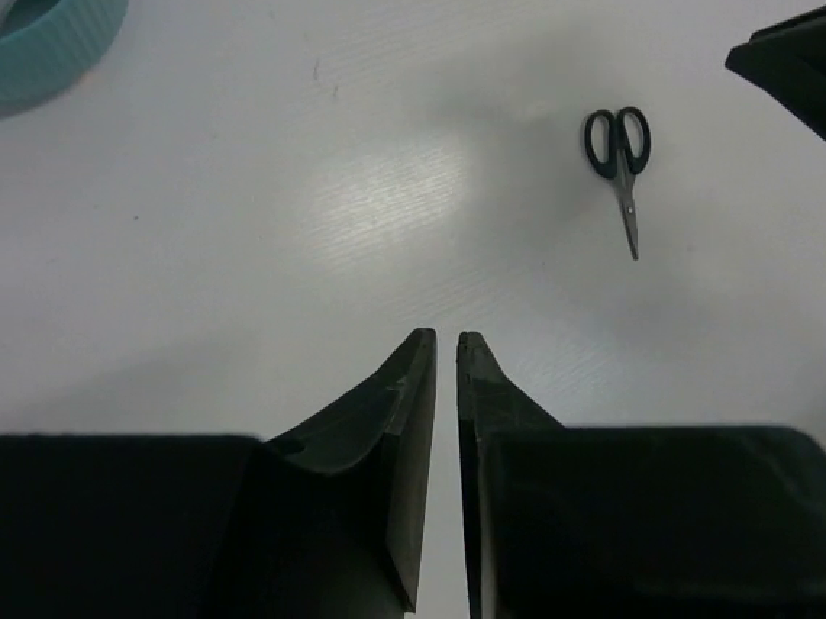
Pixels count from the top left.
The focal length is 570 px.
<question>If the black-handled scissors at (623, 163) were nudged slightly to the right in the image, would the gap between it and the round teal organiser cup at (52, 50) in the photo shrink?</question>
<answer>No</answer>
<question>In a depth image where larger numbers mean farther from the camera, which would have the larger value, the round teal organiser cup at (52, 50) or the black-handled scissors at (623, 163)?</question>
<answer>The black-handled scissors</answer>
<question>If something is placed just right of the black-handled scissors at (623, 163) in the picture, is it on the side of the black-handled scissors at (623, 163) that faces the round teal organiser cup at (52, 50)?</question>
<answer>No</answer>
